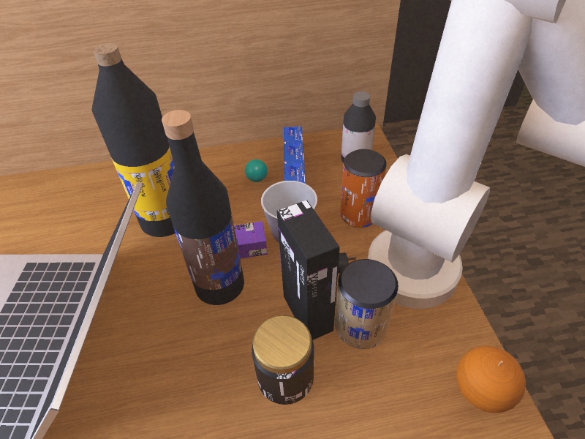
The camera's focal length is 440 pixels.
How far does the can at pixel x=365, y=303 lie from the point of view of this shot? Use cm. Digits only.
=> 52.3
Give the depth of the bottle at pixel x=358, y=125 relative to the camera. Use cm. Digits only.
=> 78.8
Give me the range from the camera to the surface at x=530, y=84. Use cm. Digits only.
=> 47.2
